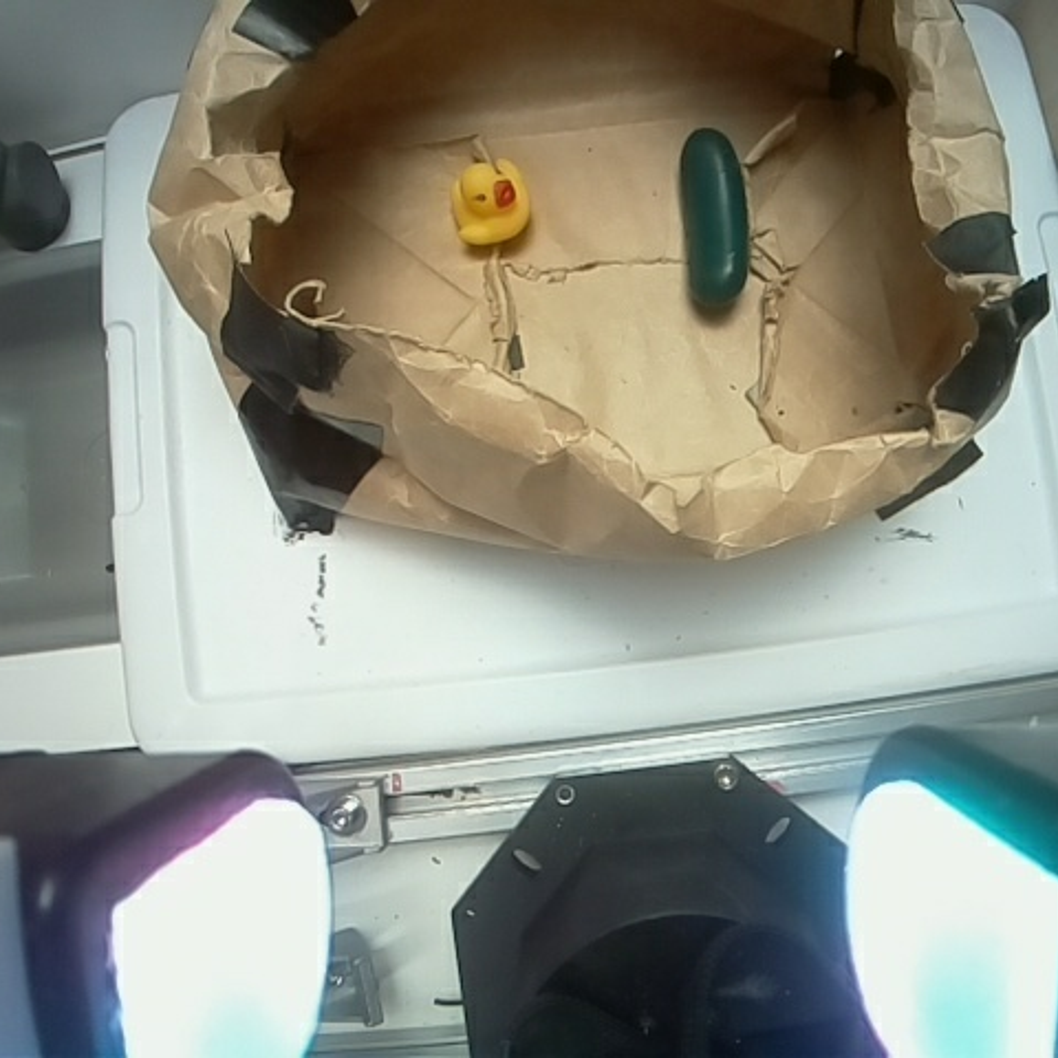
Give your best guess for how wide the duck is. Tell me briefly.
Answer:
About 32 millimeters across.
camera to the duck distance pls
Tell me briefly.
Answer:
It's roughly 289 millimeters from the lens.
